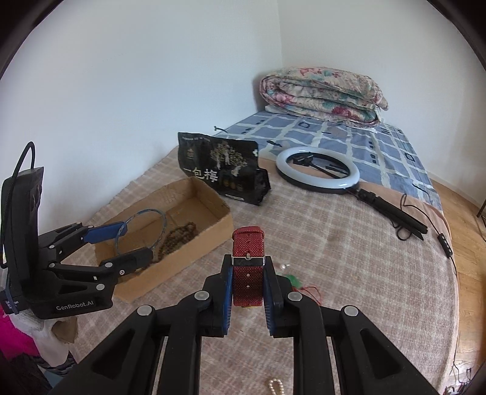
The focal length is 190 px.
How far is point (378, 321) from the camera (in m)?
0.200
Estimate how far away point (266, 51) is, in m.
0.913
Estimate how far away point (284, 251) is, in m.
0.324
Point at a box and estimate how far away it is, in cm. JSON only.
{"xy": [186, 200], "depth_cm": 43.4}
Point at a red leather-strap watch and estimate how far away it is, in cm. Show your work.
Position in the image: (248, 251)
Endpoints: (233, 266), (263, 266)
Size in pixels = 263 - 233 = 30 px
Actual size ≈ 1.8 cm
Distance from the camera = focal length · actual size / size in pixels = 190 · 1.8 / 30 = 11.4 cm
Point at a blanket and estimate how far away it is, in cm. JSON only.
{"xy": [324, 94], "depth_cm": 81.4}
